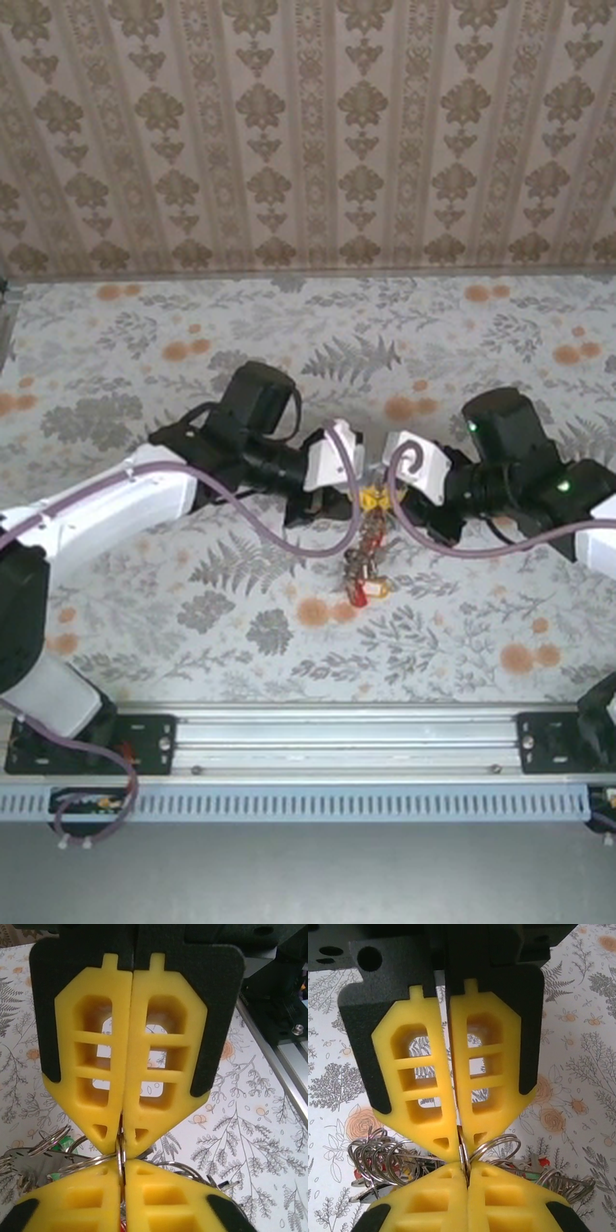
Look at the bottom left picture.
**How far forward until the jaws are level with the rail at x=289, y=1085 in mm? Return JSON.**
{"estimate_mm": 186}

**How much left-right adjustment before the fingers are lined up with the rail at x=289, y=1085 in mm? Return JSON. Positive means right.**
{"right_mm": 196}

